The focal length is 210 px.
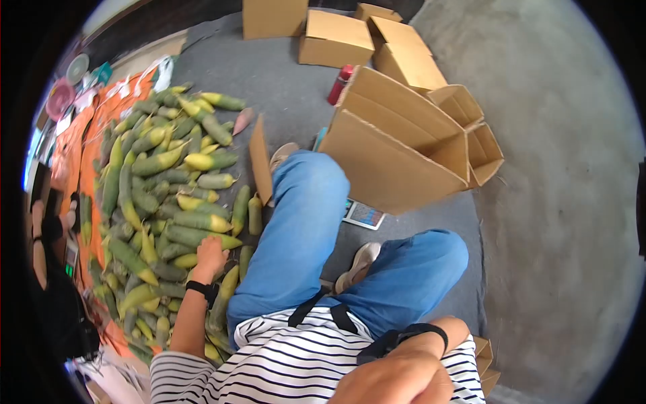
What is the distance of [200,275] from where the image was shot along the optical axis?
1.181 ft

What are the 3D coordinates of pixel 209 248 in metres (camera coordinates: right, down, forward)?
(-0.315, 0.094, 0.431)

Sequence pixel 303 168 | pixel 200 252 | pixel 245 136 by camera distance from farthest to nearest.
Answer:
pixel 245 136
pixel 200 252
pixel 303 168

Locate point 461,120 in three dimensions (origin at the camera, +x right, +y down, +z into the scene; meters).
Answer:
(0.577, -0.417, 0.776)

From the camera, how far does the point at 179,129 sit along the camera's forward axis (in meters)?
0.565

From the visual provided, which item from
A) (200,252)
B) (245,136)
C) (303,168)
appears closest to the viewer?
(303,168)

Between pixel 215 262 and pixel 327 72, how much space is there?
0.956m

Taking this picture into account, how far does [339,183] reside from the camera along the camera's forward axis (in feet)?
1.070

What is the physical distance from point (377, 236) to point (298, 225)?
0.556m

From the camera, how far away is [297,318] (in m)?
0.326

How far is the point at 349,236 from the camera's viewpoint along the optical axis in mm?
785

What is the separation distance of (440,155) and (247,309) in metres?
0.648

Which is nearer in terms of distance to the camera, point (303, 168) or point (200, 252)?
point (303, 168)

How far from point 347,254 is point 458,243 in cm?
47.5

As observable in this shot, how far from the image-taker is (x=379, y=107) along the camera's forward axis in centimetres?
51.6

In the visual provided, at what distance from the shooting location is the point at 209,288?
0.377m

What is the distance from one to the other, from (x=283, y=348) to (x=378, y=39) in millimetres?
1291

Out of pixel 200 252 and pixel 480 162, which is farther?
pixel 480 162

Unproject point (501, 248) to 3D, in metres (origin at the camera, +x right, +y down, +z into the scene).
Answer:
(0.819, 0.194, 0.785)

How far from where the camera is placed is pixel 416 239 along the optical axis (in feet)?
1.357

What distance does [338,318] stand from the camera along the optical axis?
13.55 inches

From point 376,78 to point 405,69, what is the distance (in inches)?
22.04
